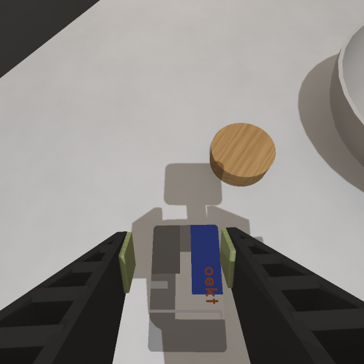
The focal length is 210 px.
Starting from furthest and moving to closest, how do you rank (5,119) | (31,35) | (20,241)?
(31,35) → (5,119) → (20,241)

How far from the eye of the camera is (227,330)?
0.145 meters

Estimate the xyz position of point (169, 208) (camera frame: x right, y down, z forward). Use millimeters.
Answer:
(-11, 23, 182)

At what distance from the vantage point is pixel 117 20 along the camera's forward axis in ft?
0.970

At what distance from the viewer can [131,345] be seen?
144 mm

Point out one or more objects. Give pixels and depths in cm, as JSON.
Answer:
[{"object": "cylinder", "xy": [241, 154], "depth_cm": 17.6}, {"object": "card", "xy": [186, 290], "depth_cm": 15.5}]

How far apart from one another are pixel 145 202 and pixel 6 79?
0.247 metres

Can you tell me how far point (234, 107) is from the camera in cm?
22.2

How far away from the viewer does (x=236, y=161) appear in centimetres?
17.3

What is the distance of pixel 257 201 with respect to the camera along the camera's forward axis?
0.180 meters

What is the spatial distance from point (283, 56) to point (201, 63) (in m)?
0.099

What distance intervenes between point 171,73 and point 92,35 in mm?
135

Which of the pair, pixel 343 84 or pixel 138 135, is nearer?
pixel 343 84

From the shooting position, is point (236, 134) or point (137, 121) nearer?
point (236, 134)

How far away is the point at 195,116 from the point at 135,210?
4.54 inches

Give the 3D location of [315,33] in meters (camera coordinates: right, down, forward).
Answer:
(0.170, -0.189, 0.263)

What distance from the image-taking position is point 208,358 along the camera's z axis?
139 mm

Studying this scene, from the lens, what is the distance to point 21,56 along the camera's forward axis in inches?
17.28
